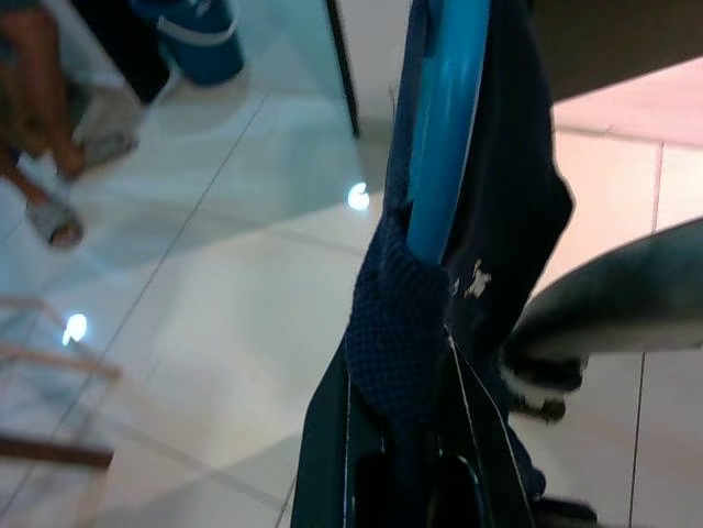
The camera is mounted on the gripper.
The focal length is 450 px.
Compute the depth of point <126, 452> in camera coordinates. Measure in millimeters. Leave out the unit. 904
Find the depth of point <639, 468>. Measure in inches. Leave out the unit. 30.9
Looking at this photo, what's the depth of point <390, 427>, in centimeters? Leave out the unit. 6.7
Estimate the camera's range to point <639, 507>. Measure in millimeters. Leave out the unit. 763
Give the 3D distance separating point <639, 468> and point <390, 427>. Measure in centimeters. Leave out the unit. 93.7
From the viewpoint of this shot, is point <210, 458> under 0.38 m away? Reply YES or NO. NO.
